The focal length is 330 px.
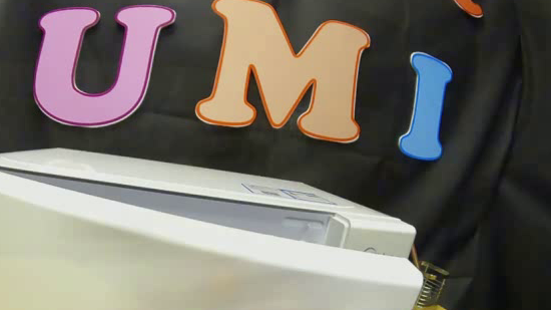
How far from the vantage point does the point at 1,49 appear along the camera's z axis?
0.486 m

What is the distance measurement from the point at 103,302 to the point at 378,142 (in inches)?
25.55

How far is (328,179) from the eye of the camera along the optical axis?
65.2 centimetres

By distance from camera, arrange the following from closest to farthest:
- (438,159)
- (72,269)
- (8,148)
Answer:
(72,269), (8,148), (438,159)

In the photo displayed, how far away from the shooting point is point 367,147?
26.54 inches

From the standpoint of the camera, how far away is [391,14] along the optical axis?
2.243ft

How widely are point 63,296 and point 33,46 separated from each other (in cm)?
66.5

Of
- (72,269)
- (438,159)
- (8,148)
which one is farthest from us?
(438,159)

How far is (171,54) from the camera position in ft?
1.828

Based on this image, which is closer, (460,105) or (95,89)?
(95,89)

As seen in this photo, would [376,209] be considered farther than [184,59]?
Yes

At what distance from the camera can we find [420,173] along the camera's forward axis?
73.0 centimetres

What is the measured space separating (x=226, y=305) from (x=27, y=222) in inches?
4.25

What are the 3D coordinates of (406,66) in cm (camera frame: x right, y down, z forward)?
(31.5, -24.0, 69.3)

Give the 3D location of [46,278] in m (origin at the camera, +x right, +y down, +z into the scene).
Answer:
(-0.114, 0.069, 0.120)

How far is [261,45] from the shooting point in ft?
1.913

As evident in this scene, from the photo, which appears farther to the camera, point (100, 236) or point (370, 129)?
point (370, 129)

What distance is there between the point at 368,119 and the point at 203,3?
0.431 meters

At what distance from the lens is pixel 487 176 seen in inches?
31.36

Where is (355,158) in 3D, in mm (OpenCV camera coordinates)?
(170, 4, 667)

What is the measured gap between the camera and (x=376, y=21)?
26.39 inches

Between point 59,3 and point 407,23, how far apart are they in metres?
0.805

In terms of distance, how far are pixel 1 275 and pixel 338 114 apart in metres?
0.613
